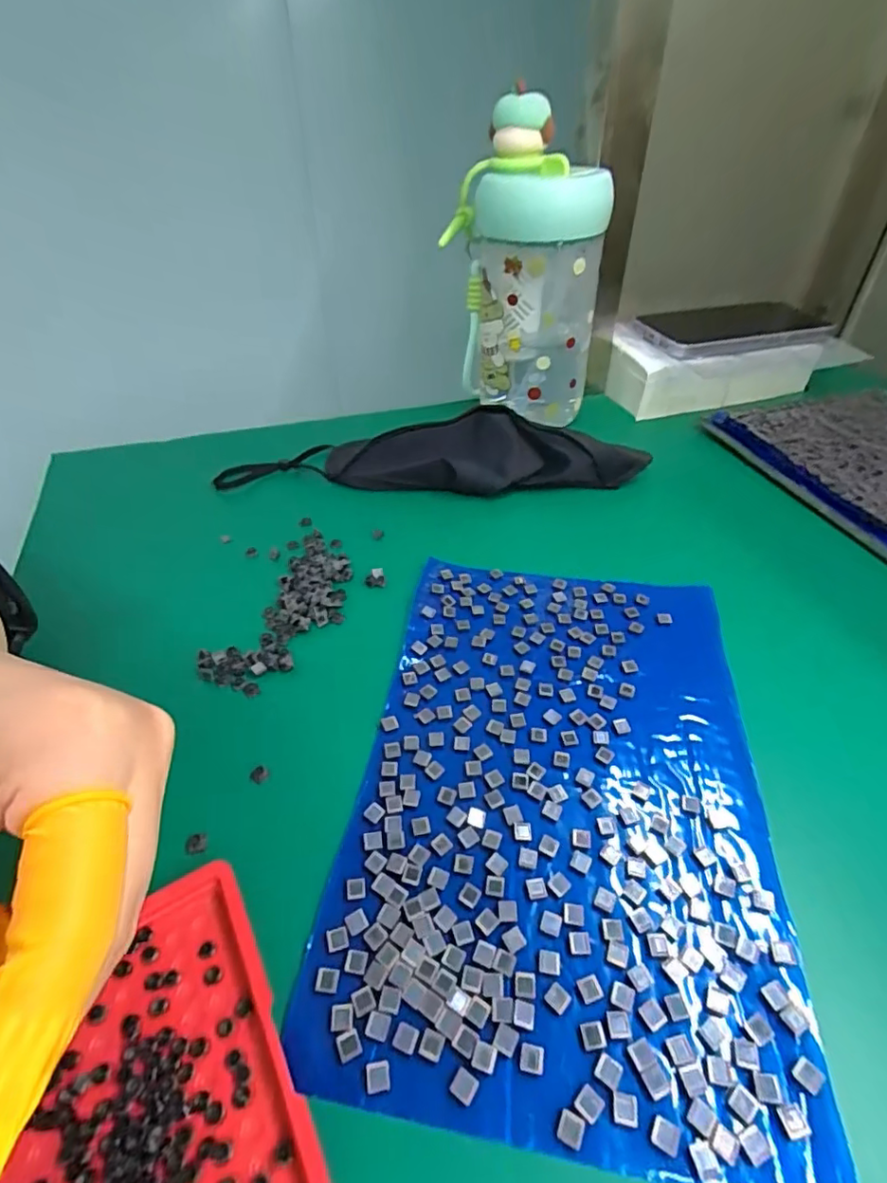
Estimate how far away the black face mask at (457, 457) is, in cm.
37.7
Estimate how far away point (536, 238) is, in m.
0.352
